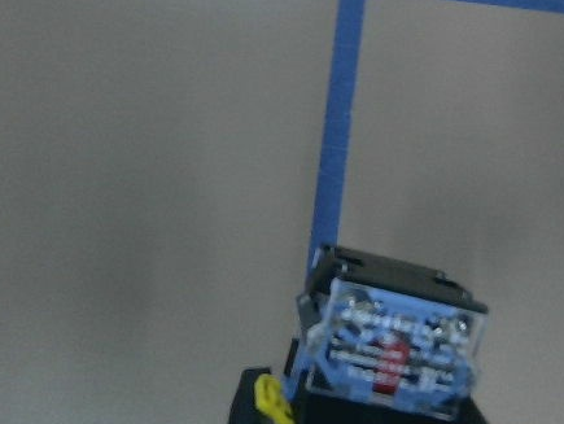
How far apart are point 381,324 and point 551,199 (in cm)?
13.4

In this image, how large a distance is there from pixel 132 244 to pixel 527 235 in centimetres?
14.8

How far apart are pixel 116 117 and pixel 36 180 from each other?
0.038 metres

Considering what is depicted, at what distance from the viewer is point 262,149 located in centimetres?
22.6

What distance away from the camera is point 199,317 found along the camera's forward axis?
22.8 centimetres

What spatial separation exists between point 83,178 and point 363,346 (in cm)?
14.9

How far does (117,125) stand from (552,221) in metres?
0.168

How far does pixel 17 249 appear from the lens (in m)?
0.231

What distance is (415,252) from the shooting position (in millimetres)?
225

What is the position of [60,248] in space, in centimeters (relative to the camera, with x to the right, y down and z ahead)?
(-8.3, 1.4, 23.1)

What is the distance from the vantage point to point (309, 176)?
0.741ft

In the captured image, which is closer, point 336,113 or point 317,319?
point 317,319

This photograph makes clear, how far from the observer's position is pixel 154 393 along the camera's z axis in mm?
230

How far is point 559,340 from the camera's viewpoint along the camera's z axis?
0.732 feet

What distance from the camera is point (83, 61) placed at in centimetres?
22.9

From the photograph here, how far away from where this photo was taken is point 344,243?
0.741 ft

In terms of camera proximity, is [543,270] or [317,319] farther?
[543,270]

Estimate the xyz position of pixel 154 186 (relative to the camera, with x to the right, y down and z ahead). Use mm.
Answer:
(-48, -10, 229)

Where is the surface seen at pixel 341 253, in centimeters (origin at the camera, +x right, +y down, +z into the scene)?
(1.4, 1.0, 14.2)

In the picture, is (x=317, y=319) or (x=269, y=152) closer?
(x=317, y=319)

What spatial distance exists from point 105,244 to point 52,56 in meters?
0.074
